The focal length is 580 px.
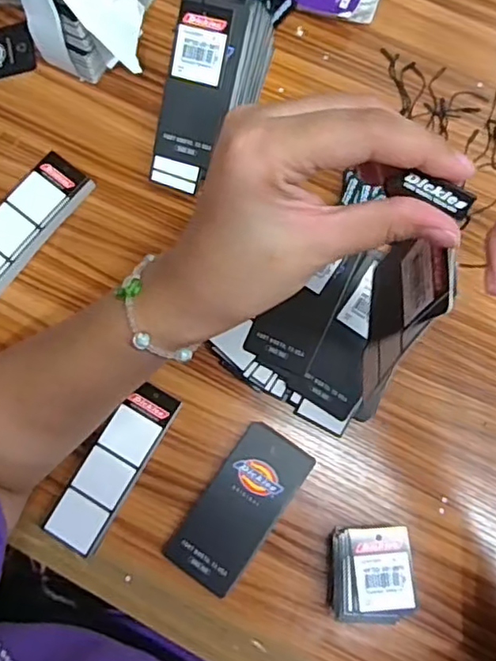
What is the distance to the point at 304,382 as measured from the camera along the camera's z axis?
16.04 inches

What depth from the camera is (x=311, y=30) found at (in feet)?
1.594

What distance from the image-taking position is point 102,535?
0.393 metres

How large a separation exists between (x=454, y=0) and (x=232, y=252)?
410 millimetres

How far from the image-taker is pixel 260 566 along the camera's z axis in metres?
0.393

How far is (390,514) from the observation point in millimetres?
396

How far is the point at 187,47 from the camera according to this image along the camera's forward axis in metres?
0.402

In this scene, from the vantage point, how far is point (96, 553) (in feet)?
1.302

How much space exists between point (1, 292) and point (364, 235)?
1.070 feet

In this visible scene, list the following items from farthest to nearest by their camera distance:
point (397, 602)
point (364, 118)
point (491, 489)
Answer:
point (491, 489) > point (397, 602) > point (364, 118)

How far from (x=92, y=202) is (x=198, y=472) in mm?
228

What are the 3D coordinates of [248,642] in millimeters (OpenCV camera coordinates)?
(0, 208, 383)

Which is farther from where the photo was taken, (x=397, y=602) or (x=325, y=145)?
(x=397, y=602)

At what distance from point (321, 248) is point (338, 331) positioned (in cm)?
19.5

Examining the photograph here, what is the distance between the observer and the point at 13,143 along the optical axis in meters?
0.479

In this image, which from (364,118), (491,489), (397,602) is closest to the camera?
(364,118)

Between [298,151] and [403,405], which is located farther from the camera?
[403,405]

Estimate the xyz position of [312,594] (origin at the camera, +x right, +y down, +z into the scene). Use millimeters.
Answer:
(44, 178, 388)

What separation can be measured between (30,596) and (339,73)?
0.497 m

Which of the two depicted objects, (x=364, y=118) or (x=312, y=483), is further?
(x=312, y=483)

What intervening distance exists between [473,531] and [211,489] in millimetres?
182

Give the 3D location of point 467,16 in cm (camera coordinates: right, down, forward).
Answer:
(18.3, -26.2, 48.5)

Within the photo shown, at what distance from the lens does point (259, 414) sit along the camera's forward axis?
41.5 centimetres
